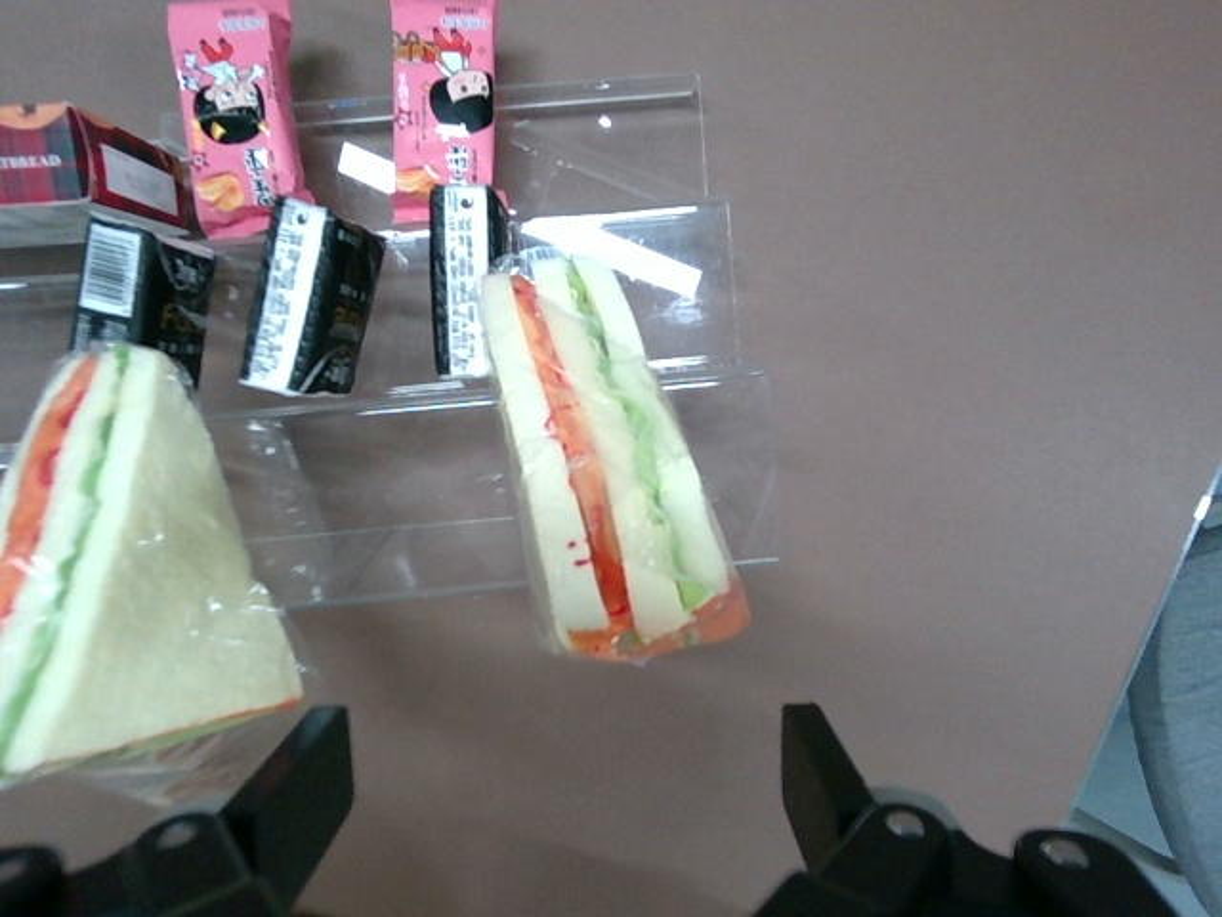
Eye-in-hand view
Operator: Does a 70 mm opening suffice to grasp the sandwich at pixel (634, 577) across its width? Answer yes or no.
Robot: Yes
